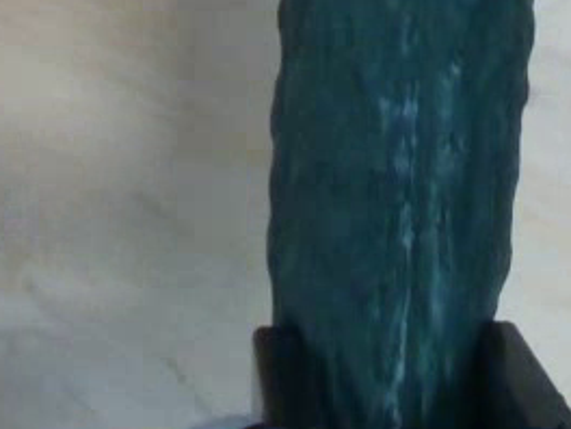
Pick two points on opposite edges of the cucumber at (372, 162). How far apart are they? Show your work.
Physical size ≈ 3.5 cm
Endpoints: (274, 159), (518, 168)
Size in pixels = sqrt((518 - 274)^2 + (168 - 159)^2) = 244 px
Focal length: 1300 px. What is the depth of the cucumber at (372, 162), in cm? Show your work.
Depth = focal length * physical size / size in pixels = 1300 * 3.5 / 244 = 18.6 cm
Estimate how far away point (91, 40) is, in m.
0.286
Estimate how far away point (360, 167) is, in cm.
18.2
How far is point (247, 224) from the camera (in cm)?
28.0
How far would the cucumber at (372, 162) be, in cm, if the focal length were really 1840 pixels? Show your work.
Depth = focal length * physical size / size in pixels = 1840 * 3.5 / 244 = 26.4 cm
